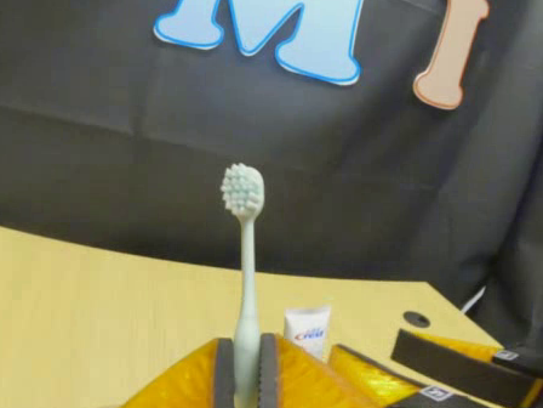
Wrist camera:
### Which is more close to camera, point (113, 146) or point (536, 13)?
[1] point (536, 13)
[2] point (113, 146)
[2] point (113, 146)

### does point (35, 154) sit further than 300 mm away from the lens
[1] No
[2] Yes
[2] Yes

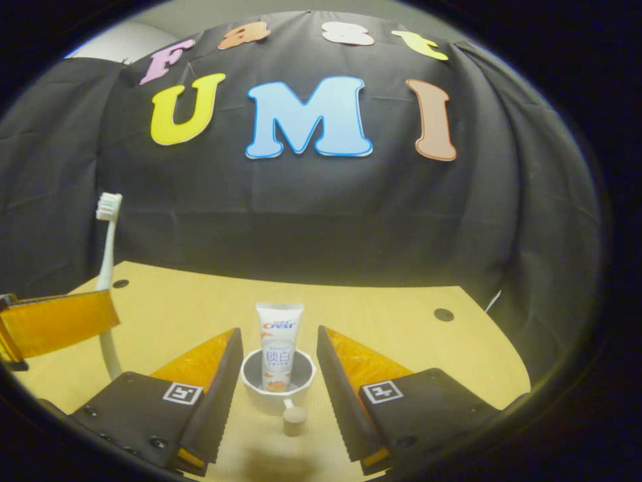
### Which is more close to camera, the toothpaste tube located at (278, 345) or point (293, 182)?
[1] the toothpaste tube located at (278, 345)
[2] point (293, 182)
[1] the toothpaste tube located at (278, 345)

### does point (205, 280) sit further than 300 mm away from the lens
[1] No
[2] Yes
[2] Yes

